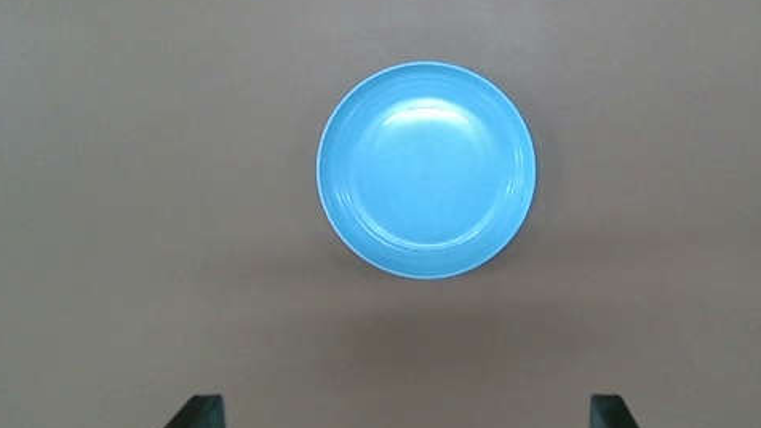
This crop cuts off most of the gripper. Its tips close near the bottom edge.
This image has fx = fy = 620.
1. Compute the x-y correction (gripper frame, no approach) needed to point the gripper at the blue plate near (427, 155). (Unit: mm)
left by 9 millimetres; up by 44 millimetres
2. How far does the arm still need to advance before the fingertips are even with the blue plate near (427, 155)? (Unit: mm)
~416 millimetres
